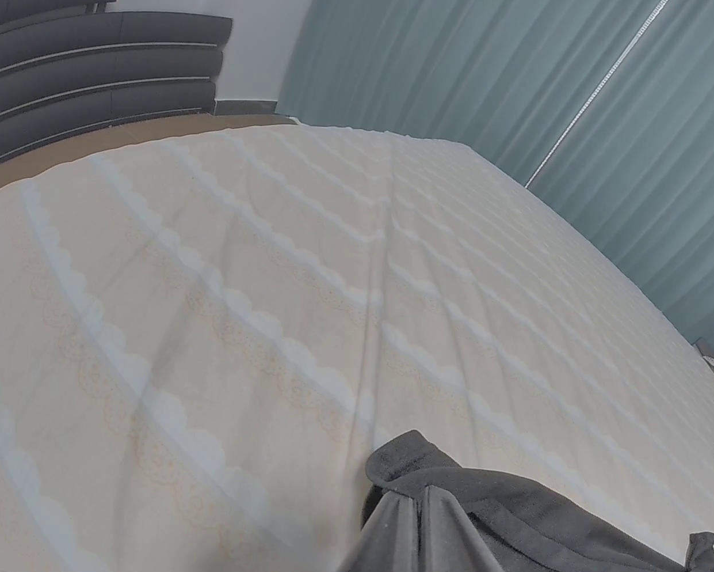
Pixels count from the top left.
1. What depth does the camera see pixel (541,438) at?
The depth is 18.8 cm.
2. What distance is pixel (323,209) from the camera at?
It's 32.6 cm away.
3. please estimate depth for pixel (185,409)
Pixel (185,409) sits about 13.5 cm away.
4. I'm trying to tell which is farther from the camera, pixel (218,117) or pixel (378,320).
I'd go with pixel (218,117).
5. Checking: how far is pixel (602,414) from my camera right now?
Close to 23.4 cm.
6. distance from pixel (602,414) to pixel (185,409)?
Around 37.4 cm, point to point.
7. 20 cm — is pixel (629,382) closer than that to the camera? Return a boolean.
false
